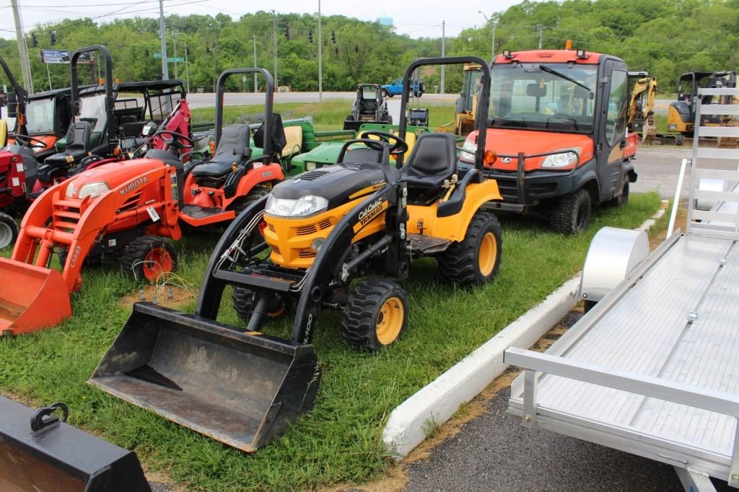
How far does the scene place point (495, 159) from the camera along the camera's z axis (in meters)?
6.95

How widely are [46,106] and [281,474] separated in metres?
10.8

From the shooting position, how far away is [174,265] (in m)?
6.45

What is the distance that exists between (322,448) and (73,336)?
261cm

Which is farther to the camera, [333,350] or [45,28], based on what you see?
[45,28]

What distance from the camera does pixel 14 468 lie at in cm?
258

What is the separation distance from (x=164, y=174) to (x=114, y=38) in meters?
59.6

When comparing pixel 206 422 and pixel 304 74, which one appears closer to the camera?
pixel 206 422

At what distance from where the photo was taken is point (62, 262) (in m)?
6.14

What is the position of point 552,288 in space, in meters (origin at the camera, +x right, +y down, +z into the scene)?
(1.68, 0.39, 5.64)

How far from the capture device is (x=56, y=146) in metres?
10.6

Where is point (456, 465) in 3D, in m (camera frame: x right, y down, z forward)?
(0.46, 1.17, 3.29)

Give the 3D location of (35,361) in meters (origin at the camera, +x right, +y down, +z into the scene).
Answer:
(-2.39, 0.82, 4.40)

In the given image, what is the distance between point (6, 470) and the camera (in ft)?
8.63

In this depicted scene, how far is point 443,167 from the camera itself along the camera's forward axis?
561 centimetres

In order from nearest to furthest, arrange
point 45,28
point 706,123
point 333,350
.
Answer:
point 333,350 → point 706,123 → point 45,28

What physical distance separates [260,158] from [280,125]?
21.4 inches

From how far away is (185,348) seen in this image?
12.9ft

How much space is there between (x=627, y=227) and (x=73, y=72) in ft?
23.9

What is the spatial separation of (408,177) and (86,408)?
325cm

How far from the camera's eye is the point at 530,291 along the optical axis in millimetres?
5504

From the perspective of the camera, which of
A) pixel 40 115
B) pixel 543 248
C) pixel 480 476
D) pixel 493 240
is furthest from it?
pixel 40 115

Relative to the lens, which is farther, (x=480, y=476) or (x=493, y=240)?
(x=493, y=240)
